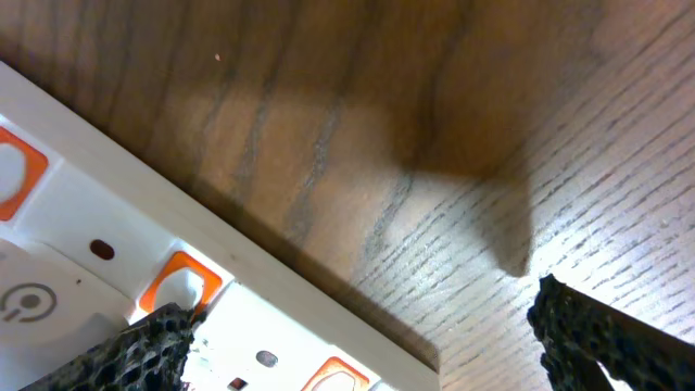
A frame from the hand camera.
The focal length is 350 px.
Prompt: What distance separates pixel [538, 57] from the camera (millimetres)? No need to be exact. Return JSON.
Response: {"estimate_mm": 77}

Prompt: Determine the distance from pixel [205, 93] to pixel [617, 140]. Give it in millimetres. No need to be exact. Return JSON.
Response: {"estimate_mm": 102}

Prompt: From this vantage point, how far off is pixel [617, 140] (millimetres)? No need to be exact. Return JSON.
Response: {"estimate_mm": 81}

